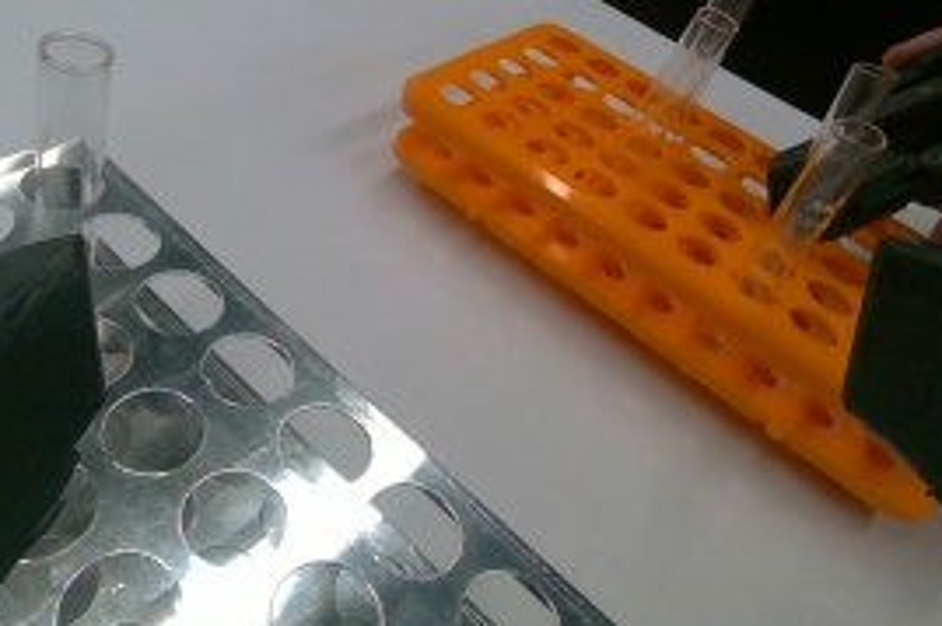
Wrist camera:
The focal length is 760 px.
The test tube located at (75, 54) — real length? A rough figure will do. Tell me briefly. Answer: From one end to the other, the test tube located at (75, 54) is roughly 4 centimeters.
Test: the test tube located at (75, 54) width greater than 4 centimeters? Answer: No.
